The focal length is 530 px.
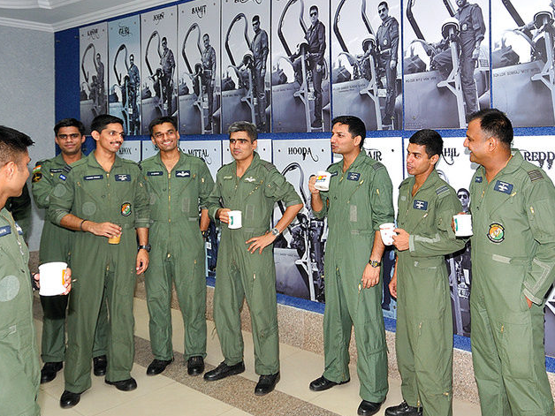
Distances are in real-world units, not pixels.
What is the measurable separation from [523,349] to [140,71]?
15.1 feet

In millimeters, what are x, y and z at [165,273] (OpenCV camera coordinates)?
(-769, 448, 3753)

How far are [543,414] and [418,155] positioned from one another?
4.49 feet

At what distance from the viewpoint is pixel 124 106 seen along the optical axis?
582 centimetres

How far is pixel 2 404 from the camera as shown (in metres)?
1.75

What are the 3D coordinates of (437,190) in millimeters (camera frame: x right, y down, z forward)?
(867, -97, 2844)

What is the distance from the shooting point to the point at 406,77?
3.48m

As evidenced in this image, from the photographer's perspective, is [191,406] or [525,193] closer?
[525,193]

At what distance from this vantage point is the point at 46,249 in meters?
4.12

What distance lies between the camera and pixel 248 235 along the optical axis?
3573mm

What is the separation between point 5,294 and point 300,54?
2.96m

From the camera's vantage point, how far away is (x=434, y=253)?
2722mm

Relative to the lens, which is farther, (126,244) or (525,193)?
(126,244)

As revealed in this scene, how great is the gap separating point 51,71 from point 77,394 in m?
4.54

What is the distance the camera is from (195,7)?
496 centimetres

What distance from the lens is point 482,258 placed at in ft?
8.23

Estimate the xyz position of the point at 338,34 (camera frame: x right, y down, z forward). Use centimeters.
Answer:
(45, -128, 386)

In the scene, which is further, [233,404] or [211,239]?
[211,239]

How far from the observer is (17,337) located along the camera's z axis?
1.82 meters

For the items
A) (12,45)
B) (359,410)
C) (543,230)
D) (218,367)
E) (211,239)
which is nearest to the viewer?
(543,230)

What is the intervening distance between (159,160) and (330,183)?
1283 mm

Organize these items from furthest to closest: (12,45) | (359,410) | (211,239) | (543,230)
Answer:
1. (12,45)
2. (211,239)
3. (359,410)
4. (543,230)

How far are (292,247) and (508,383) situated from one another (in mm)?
2169
